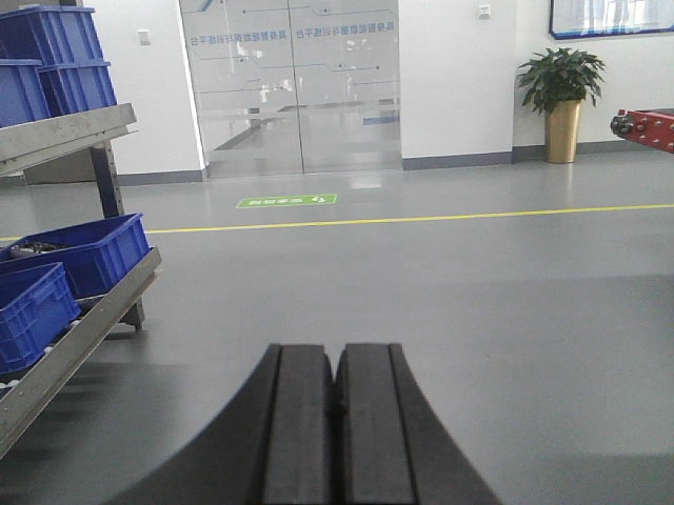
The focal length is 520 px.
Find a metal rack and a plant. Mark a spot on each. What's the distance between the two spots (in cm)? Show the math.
Metal rack: at (28, 144), depth ≈ 127.9 cm
Plant: at (562, 76), depth ≈ 402.2 cm
Difference across the image ≈ 272.4 cm
Depth difference = 402.2 - 127.9 = 274.3 cm
Straight-line distance = sqrt(difference across the image^2 + depth difference^2) = sqrt(272.4^2 + 274.3^2) = 386.6 cm
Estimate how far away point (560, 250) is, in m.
2.538
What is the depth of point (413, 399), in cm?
10.1
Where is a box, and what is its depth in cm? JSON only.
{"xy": [38, 305], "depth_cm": 131.5}
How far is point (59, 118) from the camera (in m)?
1.413
